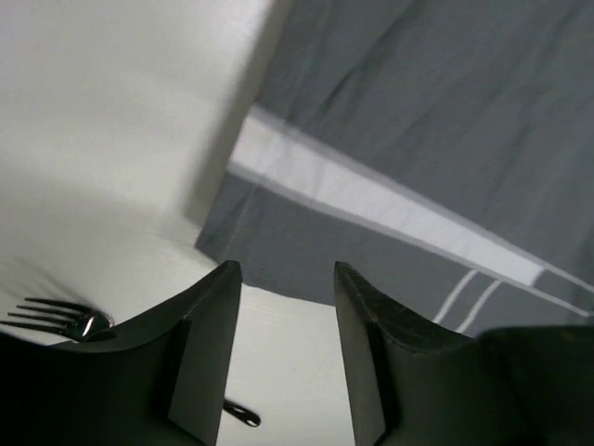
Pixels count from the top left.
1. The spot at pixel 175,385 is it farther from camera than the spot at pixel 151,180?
no
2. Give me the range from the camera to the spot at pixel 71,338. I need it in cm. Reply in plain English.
I'd say 21.4 cm.
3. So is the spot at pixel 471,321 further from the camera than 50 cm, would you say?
no
